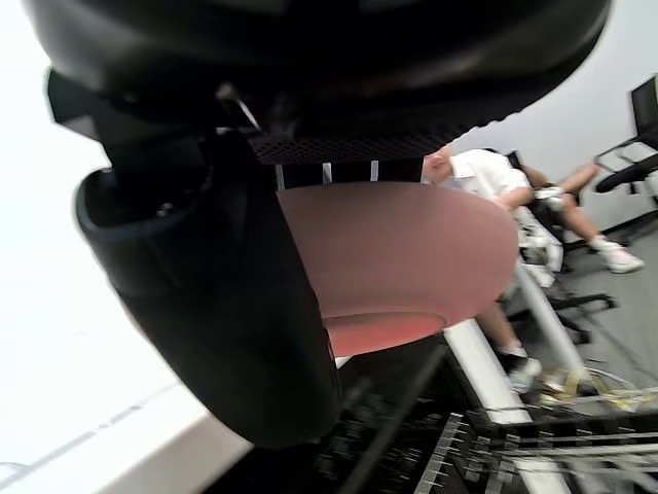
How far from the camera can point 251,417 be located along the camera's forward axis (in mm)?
76

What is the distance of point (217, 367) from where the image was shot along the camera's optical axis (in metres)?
0.065

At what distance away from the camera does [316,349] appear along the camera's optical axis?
72 mm

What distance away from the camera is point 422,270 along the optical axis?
0.085 meters

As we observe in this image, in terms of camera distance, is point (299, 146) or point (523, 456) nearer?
point (299, 146)

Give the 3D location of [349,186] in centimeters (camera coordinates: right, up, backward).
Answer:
(0.4, 1.7, -8.1)

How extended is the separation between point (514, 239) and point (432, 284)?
3.6 centimetres

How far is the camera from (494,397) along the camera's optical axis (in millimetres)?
561

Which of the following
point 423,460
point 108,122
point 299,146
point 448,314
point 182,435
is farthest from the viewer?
point 423,460

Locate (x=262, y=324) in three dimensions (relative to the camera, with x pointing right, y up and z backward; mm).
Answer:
(-14, -14, -61)

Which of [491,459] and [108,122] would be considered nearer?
[108,122]

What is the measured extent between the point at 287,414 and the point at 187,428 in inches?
6.79

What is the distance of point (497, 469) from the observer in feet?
1.478

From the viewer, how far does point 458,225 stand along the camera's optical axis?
0.291 ft

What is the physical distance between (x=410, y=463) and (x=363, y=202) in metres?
0.444

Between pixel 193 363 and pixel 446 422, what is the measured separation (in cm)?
51.2

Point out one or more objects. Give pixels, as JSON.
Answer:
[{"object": "seated person", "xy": [482, 173]}]

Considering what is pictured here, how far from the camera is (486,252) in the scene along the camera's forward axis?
94 millimetres
